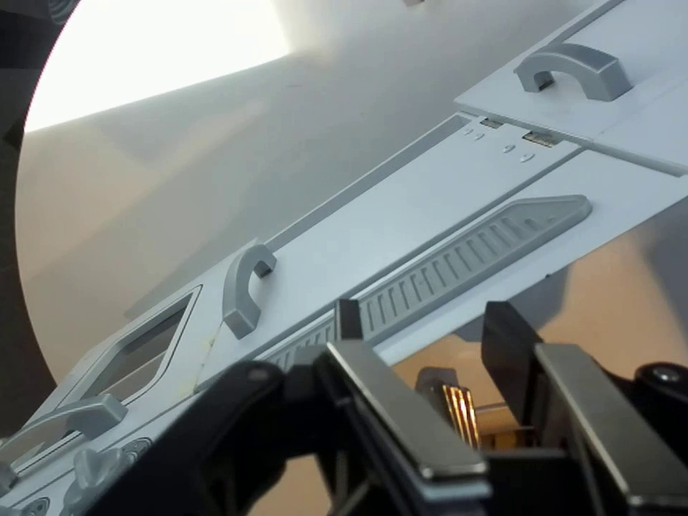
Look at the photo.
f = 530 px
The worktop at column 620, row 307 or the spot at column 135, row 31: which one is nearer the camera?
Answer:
worktop at column 620, row 307
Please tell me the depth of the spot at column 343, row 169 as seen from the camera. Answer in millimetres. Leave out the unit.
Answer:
610
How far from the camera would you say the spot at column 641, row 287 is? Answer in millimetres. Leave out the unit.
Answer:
180
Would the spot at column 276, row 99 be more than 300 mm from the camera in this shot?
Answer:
Yes.
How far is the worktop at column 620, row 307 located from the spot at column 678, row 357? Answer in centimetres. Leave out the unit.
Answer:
3.1
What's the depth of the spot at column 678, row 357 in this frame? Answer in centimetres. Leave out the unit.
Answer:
18.9
